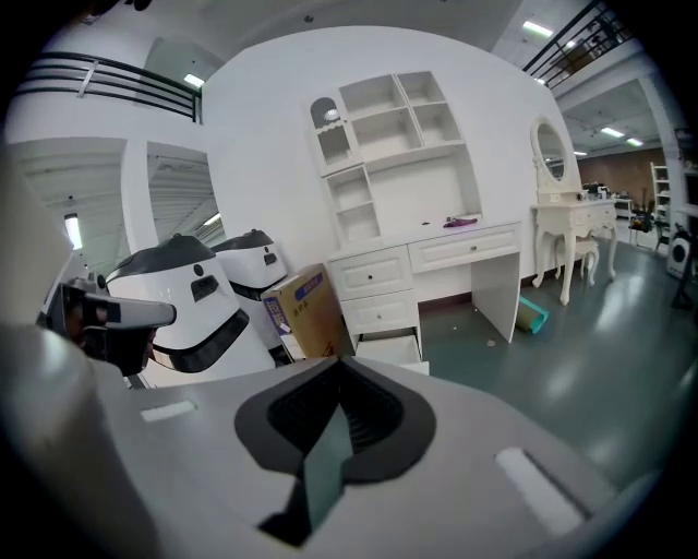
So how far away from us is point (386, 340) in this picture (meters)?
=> About 0.940 m.
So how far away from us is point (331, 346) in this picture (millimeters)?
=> About 1185 mm.
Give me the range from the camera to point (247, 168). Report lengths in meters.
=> About 1.281 m.
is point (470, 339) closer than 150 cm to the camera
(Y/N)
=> Y.
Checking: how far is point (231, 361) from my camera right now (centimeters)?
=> About 56.1 cm.
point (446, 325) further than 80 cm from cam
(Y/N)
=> Y.
